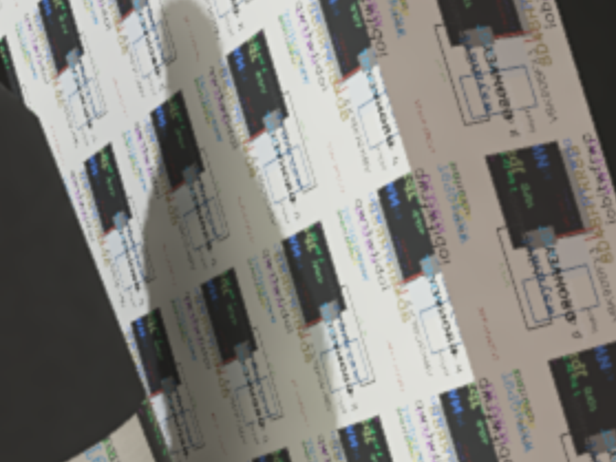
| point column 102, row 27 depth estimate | 23 in |
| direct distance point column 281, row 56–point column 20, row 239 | 3 in |
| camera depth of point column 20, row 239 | 20 in |
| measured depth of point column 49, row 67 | 24 in |
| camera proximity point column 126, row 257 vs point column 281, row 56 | point column 281, row 56 |
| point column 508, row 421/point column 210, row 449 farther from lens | point column 210, row 449 |
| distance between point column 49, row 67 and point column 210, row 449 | 5 in |
